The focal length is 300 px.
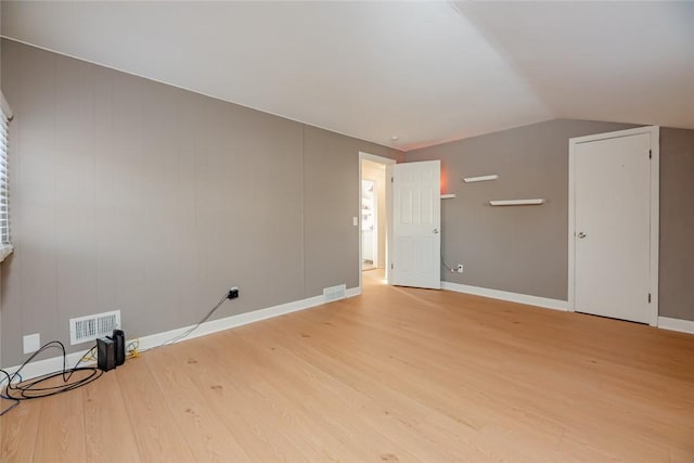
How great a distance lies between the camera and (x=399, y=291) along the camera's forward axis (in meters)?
4.82

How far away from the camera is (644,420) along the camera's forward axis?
1.68 m

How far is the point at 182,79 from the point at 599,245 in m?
4.76

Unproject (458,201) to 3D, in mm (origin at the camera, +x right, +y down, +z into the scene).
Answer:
(1775, -485, 4781)

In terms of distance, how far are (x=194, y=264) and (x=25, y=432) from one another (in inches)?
61.2

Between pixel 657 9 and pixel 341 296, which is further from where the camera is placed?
pixel 341 296

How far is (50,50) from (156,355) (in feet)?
8.15

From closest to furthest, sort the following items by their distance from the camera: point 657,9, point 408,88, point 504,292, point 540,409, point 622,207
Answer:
point 657,9 < point 540,409 < point 408,88 < point 622,207 < point 504,292

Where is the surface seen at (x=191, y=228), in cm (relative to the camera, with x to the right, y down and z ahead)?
(-152, -3, 293)

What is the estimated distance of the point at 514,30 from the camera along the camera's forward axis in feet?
6.18

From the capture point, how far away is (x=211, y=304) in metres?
3.06

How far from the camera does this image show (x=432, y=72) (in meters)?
2.51

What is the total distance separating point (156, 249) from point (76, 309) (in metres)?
0.70

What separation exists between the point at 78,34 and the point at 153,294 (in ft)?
6.64

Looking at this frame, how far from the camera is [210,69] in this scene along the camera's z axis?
8.27ft

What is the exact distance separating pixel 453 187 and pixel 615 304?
2.49m

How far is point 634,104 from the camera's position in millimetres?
2656

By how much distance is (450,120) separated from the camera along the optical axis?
3.80 metres

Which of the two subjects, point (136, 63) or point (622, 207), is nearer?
point (136, 63)

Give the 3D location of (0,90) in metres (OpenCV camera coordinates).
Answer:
(-2.28, -0.93, 1.97)

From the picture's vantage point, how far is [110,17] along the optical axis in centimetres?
186

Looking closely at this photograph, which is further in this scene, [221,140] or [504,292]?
[504,292]

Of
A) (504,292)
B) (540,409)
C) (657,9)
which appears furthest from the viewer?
(504,292)
